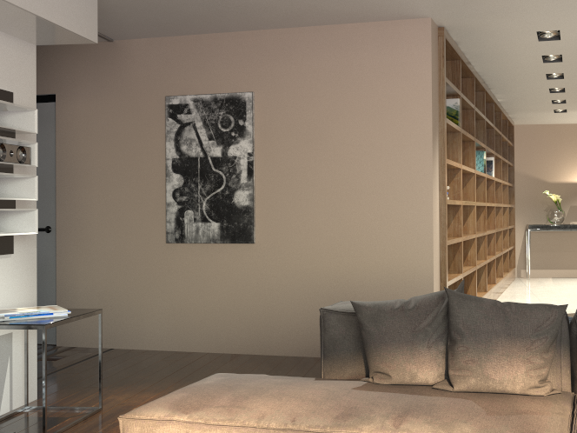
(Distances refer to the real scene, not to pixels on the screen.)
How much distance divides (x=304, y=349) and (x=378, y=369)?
9.52 ft

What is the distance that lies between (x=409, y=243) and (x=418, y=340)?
2643 millimetres

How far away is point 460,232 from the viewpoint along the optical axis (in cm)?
659

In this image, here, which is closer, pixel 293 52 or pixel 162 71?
pixel 293 52

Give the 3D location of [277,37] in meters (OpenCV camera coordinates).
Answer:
(-0.08, -1.37, 5.89)

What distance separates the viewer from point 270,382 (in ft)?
10.1

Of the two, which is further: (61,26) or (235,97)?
(235,97)

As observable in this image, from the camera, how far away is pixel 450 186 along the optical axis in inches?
261

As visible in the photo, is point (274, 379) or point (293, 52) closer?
point (274, 379)

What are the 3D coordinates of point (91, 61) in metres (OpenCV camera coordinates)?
(-1.60, -1.27, 6.50)

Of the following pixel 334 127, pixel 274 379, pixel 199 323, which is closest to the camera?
pixel 274 379

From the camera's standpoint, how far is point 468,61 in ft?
22.8

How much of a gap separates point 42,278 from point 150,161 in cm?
143

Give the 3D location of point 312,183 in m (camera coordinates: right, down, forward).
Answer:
(0.18, -0.25, 5.80)

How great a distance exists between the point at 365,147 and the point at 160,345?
230cm

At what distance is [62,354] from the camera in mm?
6251

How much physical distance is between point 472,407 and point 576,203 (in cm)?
1024

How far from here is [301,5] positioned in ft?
17.1

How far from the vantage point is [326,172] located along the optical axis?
18.9ft

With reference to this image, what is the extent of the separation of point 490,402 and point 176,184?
400 cm

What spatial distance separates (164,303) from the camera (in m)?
6.27

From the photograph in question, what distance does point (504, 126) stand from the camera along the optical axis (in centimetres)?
1088

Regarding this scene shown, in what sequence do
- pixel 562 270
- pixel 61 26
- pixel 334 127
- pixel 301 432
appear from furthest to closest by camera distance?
pixel 562 270 > pixel 334 127 > pixel 61 26 > pixel 301 432
